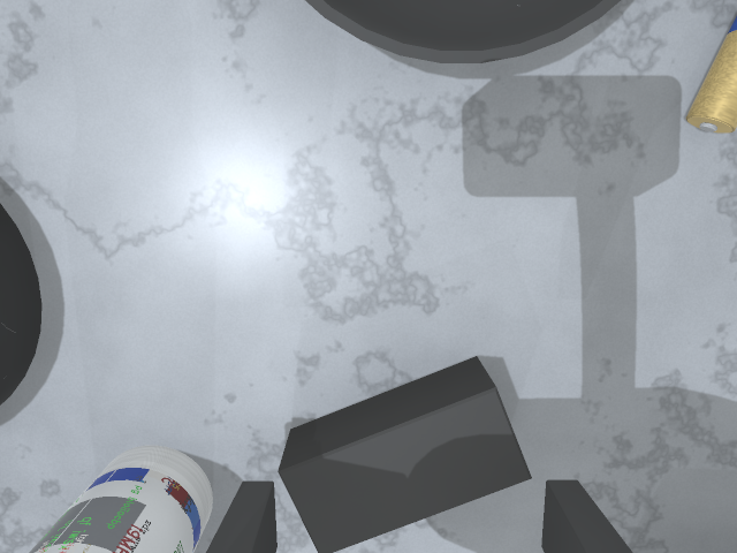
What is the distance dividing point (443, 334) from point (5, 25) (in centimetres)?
17.5

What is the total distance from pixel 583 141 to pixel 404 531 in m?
0.157

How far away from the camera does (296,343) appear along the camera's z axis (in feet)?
0.595

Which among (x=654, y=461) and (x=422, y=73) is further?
(x=654, y=461)

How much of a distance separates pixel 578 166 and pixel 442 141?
4.6cm

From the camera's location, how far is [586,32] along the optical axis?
16.2 centimetres

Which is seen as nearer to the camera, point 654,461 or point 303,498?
point 303,498

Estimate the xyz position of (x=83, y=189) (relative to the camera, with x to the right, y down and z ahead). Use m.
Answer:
(-0.096, -0.029, 0.171)

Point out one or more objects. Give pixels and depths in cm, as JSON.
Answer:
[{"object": "box", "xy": [401, 456], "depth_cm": 15.8}]

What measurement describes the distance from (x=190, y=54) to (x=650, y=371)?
7.55 inches

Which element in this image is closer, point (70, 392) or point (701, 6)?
point (701, 6)

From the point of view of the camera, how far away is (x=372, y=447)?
6.20 inches

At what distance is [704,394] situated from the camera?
0.611ft

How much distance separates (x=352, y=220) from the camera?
173 mm

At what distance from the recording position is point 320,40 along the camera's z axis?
16.2 cm

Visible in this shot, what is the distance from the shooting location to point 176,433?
18.8cm

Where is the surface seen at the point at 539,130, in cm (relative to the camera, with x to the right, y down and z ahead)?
(5.6, -4.8, 16.8)

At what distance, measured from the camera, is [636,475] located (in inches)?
7.56
